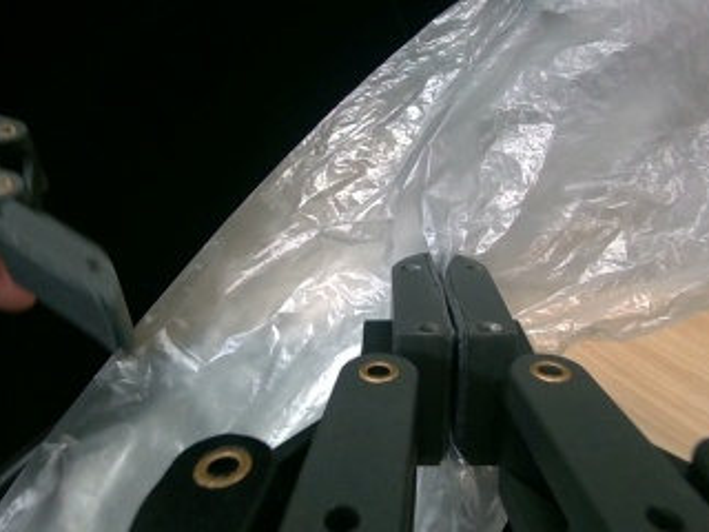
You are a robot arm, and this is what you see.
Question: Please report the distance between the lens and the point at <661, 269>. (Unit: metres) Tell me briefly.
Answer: About 0.130 m from the camera.

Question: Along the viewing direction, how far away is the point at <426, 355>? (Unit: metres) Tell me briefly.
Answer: Somewhere near 0.079 m.

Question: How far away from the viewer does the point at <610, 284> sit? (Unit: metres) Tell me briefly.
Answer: Its depth is about 0.133 m.

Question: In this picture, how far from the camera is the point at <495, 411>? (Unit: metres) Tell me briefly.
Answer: Around 0.078 m.

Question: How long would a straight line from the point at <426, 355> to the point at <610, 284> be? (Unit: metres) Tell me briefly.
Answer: Around 0.082 m, point to point.

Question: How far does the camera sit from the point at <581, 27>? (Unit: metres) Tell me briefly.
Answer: Somewhere near 0.156 m.

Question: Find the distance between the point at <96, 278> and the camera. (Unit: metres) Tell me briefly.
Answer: 0.110 m from the camera.

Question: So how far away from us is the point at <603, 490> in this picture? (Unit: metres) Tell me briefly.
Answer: That's 0.048 m.

